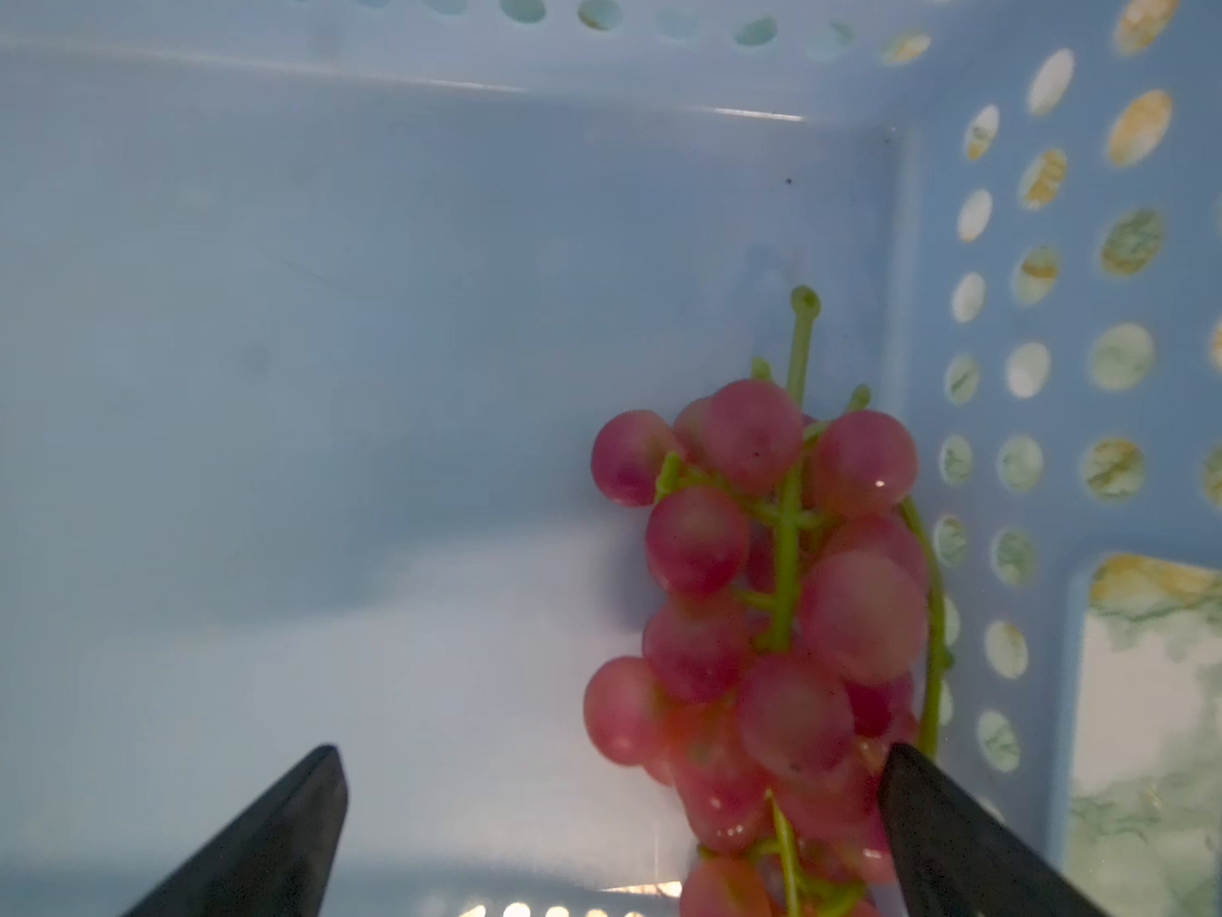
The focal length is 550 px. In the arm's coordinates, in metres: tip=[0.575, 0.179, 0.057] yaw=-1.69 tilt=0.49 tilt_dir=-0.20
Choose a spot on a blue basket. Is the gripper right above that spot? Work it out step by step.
Blue basket: at (207, 324)
Spot straight below the gripper: (598, 749)
Error right in the picture ≈ -0.088 m
Error up in the picture ≈ 0.079 m
Picture right, in the arm's axes = (cos(yaw), sin(yaw)) = (cos(-1.69), sin(-1.69)) = (-0.119, -0.993)
Picture up, in the arm's axes = (-sin(yaw), cos(yaw)) = (0.993, -0.119)
Move = error right * picture right + error up * picture up = -0.088 * (-0.119, -0.993) + 0.079 * (0.993, -0.119) = (0.089, 0.078) m
Goal = tip + move = (0.575, 0.179) + (0.089, 0.078) = (0.664, 0.257) m
Distance to move = sqrt(0.089^2 + 0.078^2) = 0.118 m
Lined up (within 0.02 m)? 0.118 >= 0.02, so no
